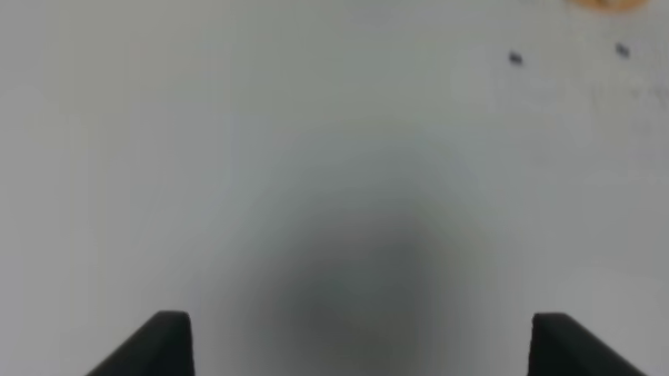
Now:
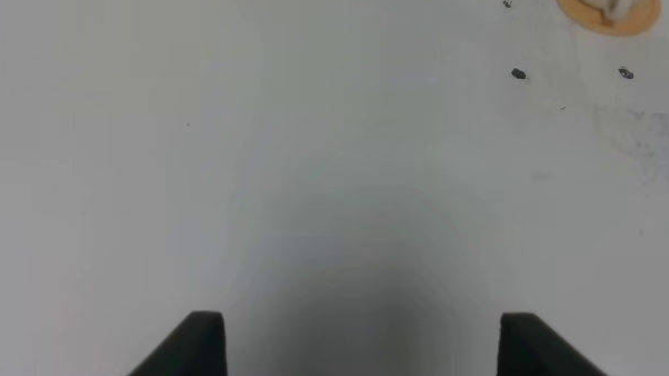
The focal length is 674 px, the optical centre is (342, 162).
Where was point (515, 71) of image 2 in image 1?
[511, 54]
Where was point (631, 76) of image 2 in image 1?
[628, 53]
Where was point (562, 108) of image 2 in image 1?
[561, 91]
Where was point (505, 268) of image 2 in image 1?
[510, 256]
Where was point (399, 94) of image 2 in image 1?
[400, 87]
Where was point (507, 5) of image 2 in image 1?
out of view
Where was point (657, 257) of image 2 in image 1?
[657, 235]
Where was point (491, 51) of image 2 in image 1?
[488, 38]
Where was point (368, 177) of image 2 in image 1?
[374, 173]
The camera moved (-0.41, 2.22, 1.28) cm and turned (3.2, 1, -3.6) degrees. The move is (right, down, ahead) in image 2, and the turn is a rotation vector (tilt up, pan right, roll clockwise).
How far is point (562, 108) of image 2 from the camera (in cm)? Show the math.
In image 1: (561, 91)
Lens distortion: small
Without the rotation = (561, 91) rotated by (-3.2, -1, 3.6) degrees = (550, 143)
Parallax in y = 143 − 108 = 35 px
Pixels from centre = 143 − 162 = -19 px
Depth = (focal length × move down − pixels from centre × move ahead) ÷ parallax = (674 × 2.22 − (-19) × 1.28) ÷ 35 = (1496.28 − (-24.32)) ÷ 35 = 1520.6 ÷ 35 = 43.4 cm
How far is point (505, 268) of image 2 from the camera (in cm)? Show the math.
In image 1: (510, 256)
Lens distortion: small
Without the rotation = (510, 256) rotated by (-3.2, -1, 3.6) degrees = (492, 304)
Parallax in y = 304 − 268 = 36 px
Pixels from centre = 304 − 162 = 142 px
Depth = (focal length × move down − pixels from centre × move ahead) ÷ parallax = (674 × 2.22 − 142 × 1.28) ÷ 36 = (1496.28 − 181.76) ÷ 36 = 1314.52 ÷ 36 = 36.5 cm
